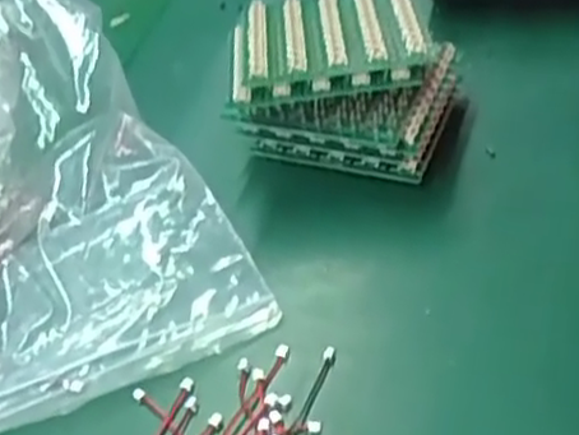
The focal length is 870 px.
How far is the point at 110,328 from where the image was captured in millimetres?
384

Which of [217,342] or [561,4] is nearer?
[217,342]

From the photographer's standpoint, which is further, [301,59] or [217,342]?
[301,59]

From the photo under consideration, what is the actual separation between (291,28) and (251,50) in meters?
0.03

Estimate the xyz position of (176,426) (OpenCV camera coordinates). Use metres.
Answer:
(-0.044, 0.082, 0.341)

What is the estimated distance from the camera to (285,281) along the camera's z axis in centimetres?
38.8

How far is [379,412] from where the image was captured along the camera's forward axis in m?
0.33

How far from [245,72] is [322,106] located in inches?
1.51

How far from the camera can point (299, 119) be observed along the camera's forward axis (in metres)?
0.41

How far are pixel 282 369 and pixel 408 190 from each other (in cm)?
11.4

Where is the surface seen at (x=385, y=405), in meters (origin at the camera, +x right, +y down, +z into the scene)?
(0.037, 0.073, 0.333)

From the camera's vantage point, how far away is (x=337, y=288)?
382 mm

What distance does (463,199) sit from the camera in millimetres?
412

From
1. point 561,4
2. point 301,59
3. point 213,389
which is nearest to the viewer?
point 213,389

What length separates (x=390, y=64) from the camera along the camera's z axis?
1.285ft

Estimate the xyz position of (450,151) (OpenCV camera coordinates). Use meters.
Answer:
(0.081, -0.033, 0.433)

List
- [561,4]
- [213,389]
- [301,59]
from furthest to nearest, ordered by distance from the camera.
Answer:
1. [561,4]
2. [301,59]
3. [213,389]

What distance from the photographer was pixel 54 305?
38.3cm

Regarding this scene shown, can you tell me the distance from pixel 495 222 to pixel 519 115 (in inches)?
2.94

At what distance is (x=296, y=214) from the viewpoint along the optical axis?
417 millimetres

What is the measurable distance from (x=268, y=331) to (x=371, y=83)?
0.396 ft

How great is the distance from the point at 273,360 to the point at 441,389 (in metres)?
0.07

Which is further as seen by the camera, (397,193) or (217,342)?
(397,193)
